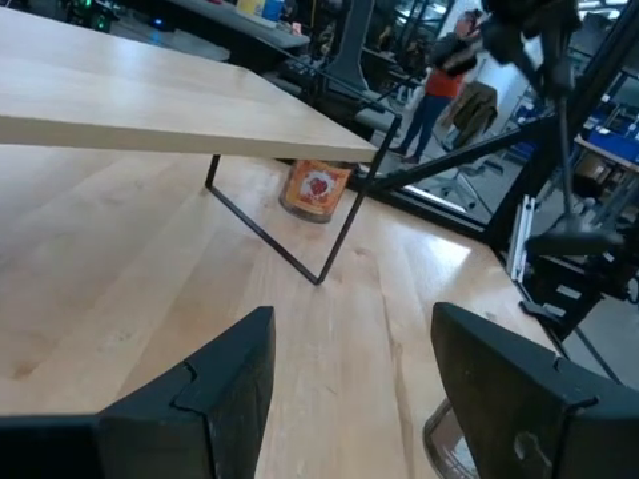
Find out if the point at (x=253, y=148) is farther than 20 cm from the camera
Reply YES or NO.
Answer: YES
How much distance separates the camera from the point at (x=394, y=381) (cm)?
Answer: 34.8
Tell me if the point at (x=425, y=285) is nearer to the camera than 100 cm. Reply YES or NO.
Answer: YES
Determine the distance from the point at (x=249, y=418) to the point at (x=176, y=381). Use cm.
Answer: 1.9
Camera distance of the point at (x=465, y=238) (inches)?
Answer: 29.9
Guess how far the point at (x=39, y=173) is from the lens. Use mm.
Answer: 405
